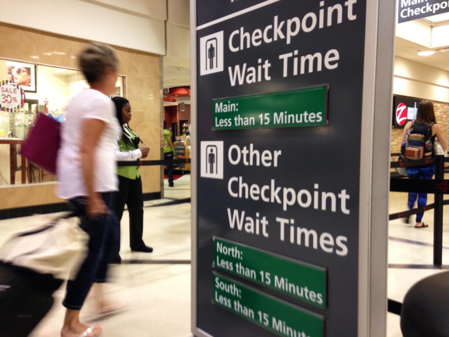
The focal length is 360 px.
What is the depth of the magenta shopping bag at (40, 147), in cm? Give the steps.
Edges: (57, 120), (34, 165)
Actual span ~ 27.0 cm
Span in pixels = sqrt((57 - 34)**2 + (165 - 120)**2) = 51 px
Distance = focal length * actual span / span in pixels = 360 * 27.0 / 51 = 190.6 cm
